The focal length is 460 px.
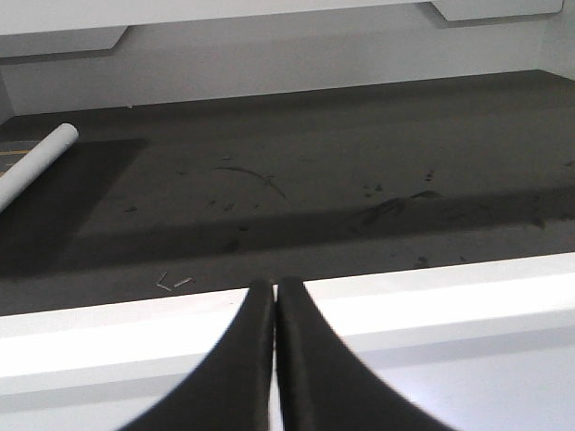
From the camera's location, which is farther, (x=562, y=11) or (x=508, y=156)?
(x=562, y=11)

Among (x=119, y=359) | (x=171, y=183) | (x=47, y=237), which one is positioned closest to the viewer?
(x=119, y=359)

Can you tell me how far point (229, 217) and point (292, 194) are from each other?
0.301 feet

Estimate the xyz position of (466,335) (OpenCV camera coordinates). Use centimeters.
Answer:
(14.0, 9.5, 36.7)

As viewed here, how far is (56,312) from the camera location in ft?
1.224

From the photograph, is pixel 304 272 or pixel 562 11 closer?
pixel 304 272

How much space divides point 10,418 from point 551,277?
0.441 meters

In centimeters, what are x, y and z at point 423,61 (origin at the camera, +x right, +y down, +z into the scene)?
(31.0, -35.2, 103.3)

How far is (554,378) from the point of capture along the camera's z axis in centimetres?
40.6

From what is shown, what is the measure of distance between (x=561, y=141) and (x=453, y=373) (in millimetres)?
449

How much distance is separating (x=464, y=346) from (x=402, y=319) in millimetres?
61

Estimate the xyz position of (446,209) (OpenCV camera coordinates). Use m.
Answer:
(0.176, -0.006, 0.508)

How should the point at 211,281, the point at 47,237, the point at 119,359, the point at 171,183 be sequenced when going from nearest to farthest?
the point at 119,359 < the point at 211,281 < the point at 47,237 < the point at 171,183

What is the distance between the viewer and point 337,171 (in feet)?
2.055

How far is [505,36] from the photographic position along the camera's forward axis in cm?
102.2

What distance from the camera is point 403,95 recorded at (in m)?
0.949

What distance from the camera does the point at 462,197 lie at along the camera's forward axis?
530mm

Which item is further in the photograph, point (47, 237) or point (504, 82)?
point (504, 82)

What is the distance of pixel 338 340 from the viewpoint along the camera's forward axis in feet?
0.284

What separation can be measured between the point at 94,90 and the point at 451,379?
3.042ft

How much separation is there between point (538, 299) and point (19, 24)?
0.420m

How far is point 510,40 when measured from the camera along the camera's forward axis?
3.368 ft

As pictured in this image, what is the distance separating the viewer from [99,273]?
1.417 feet
